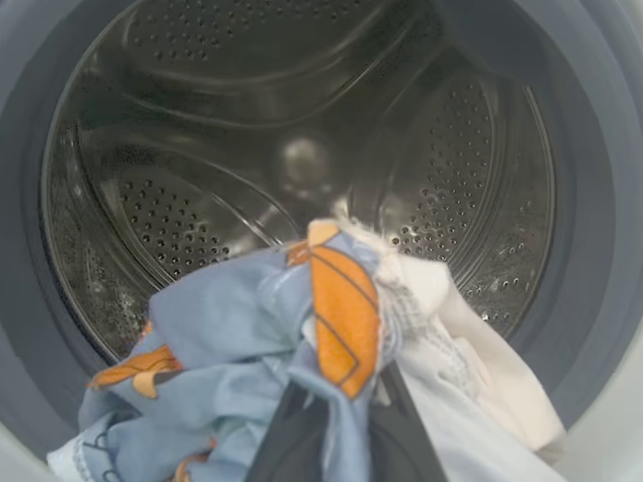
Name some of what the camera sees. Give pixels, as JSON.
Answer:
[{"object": "perforated steel drum", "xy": [286, 81]}]

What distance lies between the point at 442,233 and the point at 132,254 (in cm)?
39.4

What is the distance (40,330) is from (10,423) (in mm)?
44

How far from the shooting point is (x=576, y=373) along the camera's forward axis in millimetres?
234

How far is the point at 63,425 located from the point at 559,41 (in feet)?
0.906

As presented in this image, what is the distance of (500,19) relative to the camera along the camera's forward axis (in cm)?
17.8

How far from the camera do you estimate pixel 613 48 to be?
170mm

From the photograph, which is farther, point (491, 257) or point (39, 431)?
point (491, 257)

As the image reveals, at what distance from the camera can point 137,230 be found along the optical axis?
0.562 m

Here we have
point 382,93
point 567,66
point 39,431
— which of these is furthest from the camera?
point 382,93

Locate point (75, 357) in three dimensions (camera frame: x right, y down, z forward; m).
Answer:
(-0.138, 0.065, 0.260)

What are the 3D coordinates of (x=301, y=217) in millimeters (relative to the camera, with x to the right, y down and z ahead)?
(-25, -28, 558)

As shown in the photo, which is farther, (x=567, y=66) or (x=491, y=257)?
(x=491, y=257)

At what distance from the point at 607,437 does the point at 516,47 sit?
227 mm

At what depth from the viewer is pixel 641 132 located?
18.4 centimetres

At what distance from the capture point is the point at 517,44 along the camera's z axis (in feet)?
0.609

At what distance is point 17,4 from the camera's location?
0.153 meters

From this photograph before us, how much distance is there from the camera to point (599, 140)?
190 mm
